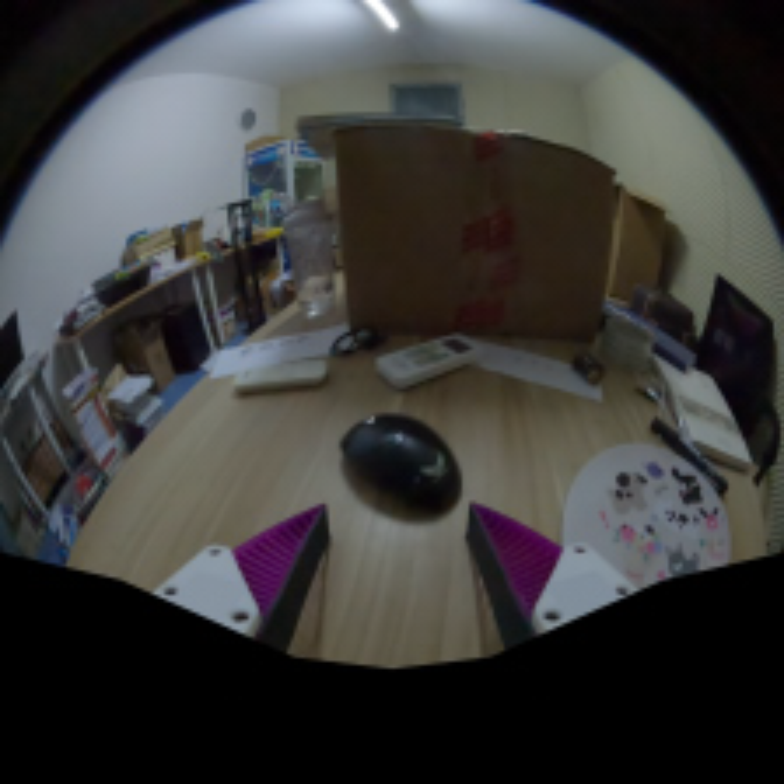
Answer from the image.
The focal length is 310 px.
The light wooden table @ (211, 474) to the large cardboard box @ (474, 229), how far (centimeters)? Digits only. 41.6
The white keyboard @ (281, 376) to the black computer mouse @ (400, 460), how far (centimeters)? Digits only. 20.3
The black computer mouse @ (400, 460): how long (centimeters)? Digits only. 9.6
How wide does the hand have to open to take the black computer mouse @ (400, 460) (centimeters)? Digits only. 5.9
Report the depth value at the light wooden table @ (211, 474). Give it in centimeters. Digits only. 23.6
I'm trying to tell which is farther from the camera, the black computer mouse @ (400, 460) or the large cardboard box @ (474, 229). large cardboard box
